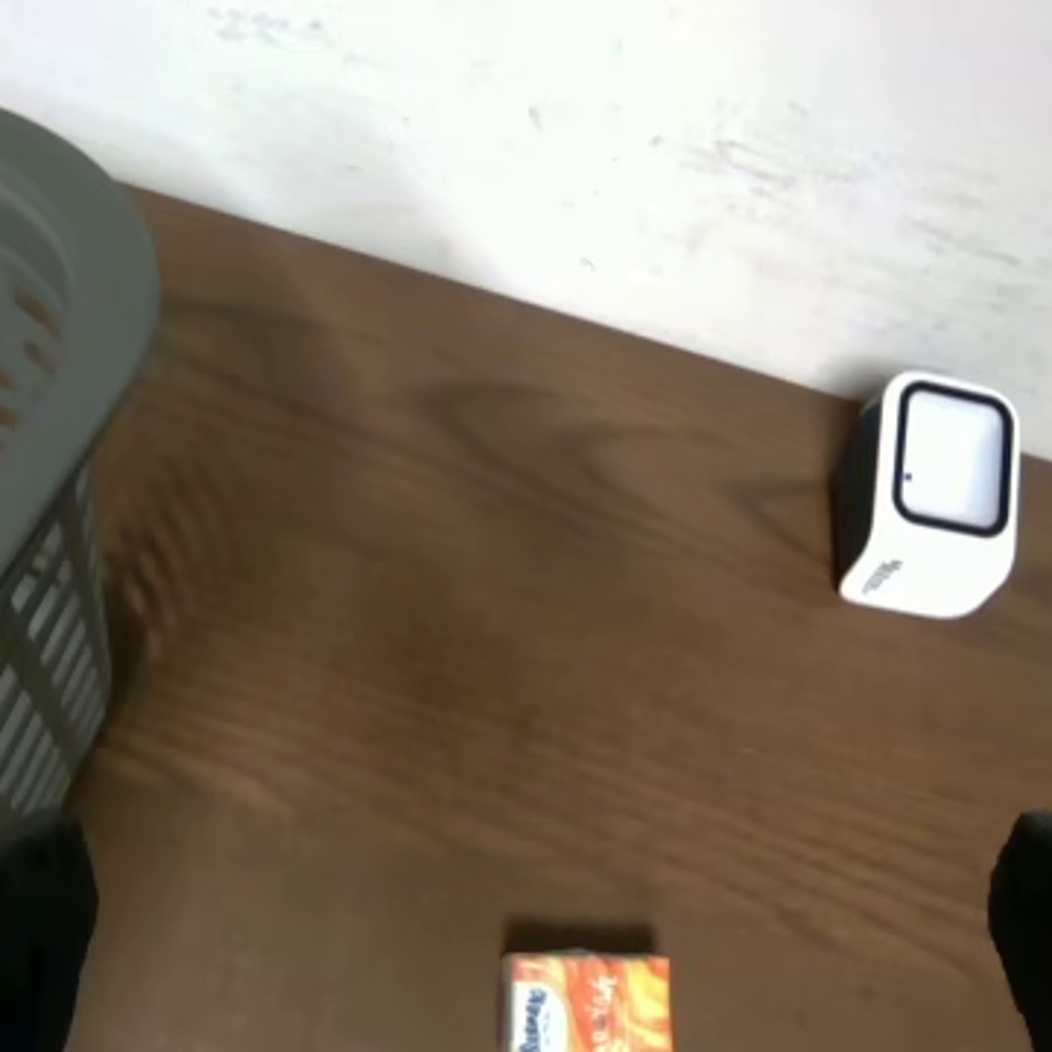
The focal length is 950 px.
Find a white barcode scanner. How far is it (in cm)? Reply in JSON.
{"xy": [927, 471], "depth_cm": 53.3}
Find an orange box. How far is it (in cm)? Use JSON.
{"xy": [591, 1003], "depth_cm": 40.5}
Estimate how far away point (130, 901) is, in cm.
41.5
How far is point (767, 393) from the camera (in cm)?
63.6
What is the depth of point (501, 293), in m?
0.630
